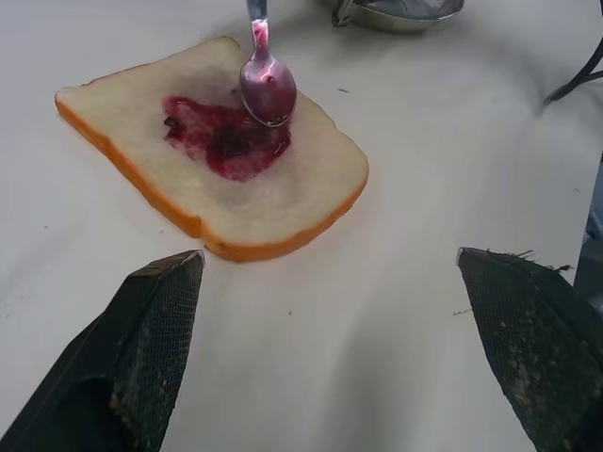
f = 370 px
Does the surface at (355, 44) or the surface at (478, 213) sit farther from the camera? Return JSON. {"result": "surface at (355, 44)"}
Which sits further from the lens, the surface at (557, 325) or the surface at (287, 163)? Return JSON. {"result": "surface at (287, 163)"}
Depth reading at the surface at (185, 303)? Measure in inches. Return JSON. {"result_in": 3.4}
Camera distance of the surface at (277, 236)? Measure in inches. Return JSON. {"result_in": 6.0}
